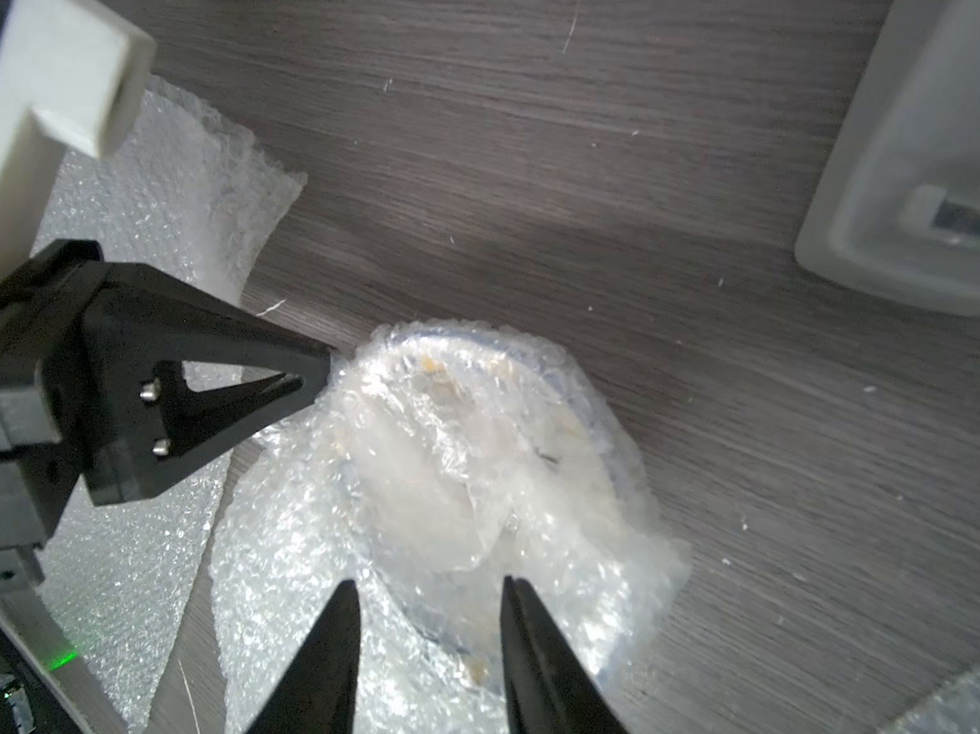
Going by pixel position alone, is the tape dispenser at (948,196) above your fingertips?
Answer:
Yes.
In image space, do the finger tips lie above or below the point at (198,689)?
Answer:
The finger tips appear above the point at (198,689) in the picture.
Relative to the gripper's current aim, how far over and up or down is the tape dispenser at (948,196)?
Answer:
12.8 cm to the right and 7.1 cm up to line up with the tape dispenser at (948,196).
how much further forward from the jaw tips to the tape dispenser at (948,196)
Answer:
Close to 5.4 cm.
